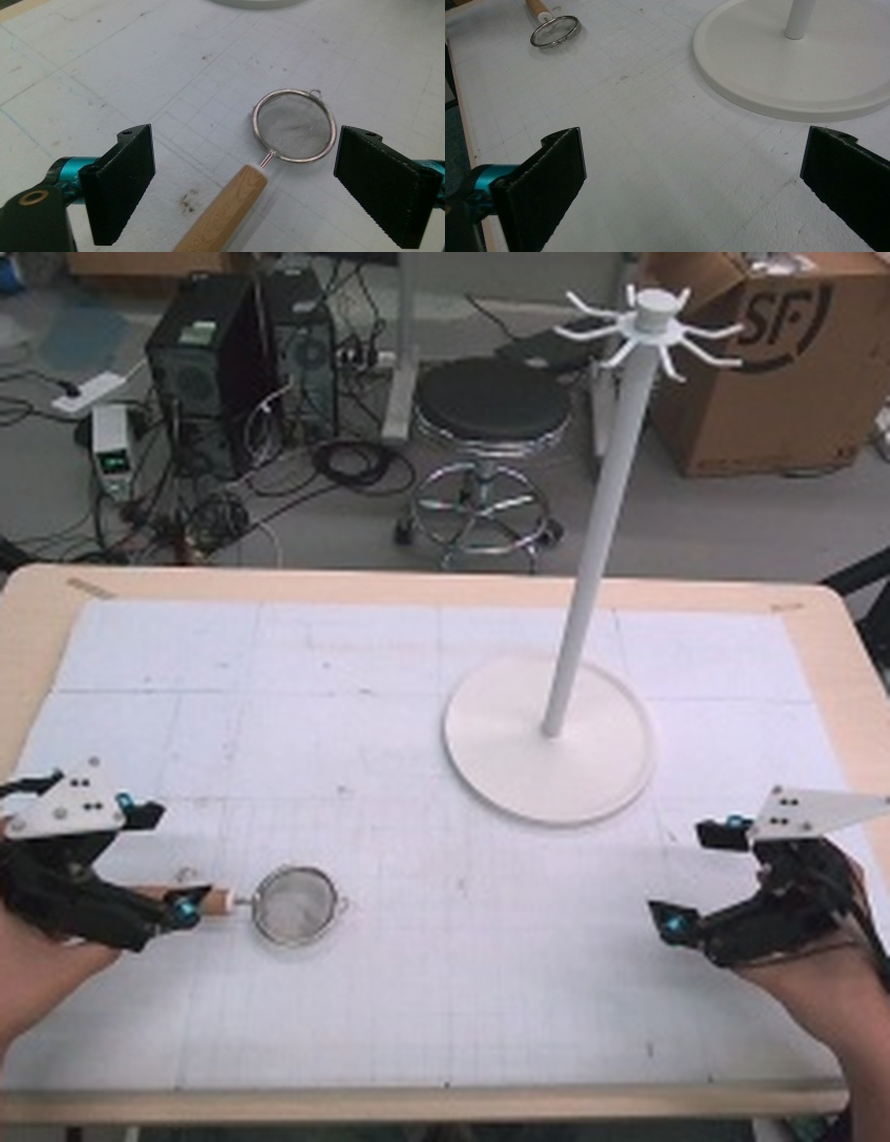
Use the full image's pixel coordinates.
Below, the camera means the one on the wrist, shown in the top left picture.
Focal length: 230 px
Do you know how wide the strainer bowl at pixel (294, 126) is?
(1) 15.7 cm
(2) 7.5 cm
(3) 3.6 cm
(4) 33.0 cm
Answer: 2
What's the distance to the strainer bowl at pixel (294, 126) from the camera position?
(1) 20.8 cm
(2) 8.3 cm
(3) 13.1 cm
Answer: 1
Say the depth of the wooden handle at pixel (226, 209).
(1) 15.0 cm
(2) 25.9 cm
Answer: 1
